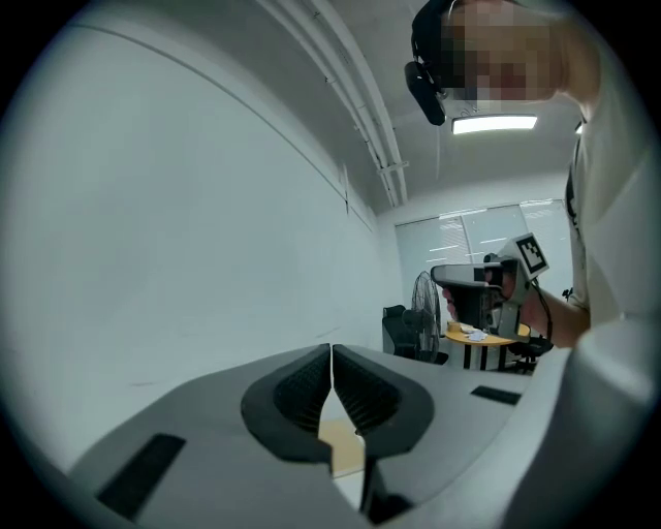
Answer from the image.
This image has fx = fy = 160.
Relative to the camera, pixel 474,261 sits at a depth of 1.70 meters.
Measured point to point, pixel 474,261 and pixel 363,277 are 1.71 meters apart.
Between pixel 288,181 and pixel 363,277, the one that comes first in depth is pixel 288,181.
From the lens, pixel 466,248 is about 1.78 meters away.
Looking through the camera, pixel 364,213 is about 1.86 meters away.
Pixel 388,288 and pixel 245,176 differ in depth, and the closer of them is pixel 245,176.
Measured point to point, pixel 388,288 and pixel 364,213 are 1.15 meters apart.
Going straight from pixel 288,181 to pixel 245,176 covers 0.26 meters.
